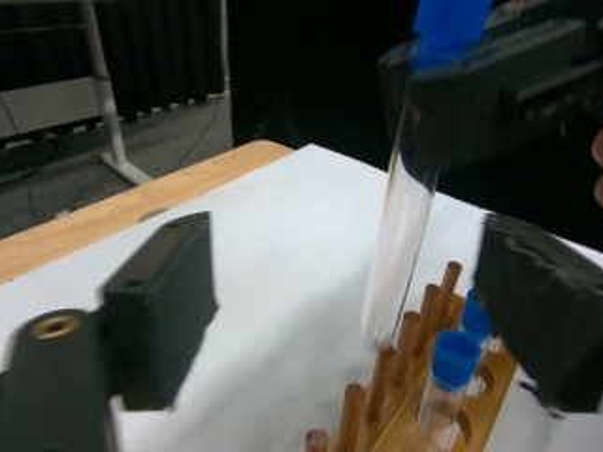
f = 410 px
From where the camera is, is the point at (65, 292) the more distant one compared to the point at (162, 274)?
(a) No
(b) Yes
(b) Yes
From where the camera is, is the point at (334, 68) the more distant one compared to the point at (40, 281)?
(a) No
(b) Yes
(b) Yes
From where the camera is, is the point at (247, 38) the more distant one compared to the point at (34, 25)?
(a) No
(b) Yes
(a) No
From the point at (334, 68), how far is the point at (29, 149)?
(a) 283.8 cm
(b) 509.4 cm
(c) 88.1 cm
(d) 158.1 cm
(d) 158.1 cm
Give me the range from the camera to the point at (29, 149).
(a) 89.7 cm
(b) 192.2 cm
(b) 192.2 cm
